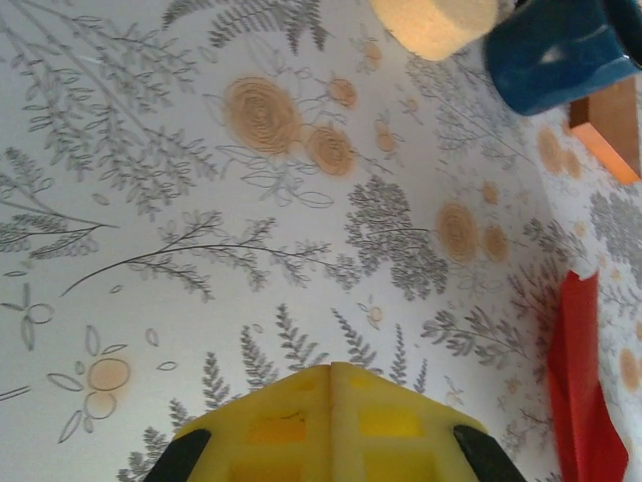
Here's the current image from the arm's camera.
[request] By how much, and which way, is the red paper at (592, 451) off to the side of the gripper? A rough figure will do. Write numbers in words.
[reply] right by nineteen centimetres
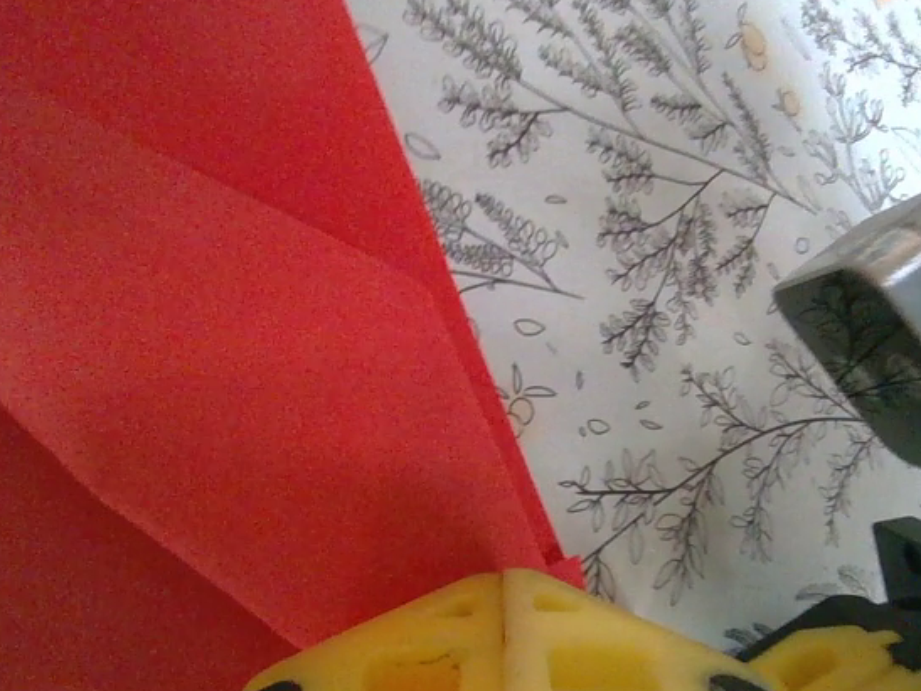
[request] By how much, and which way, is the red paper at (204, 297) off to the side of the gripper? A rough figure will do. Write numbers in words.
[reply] left by four centimetres
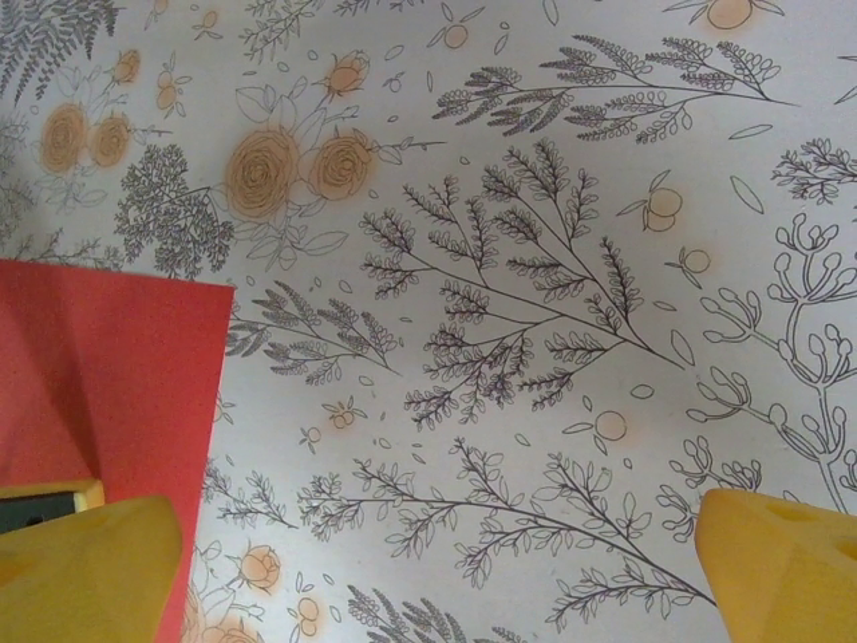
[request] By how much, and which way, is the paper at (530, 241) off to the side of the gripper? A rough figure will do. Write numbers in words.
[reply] right by three centimetres
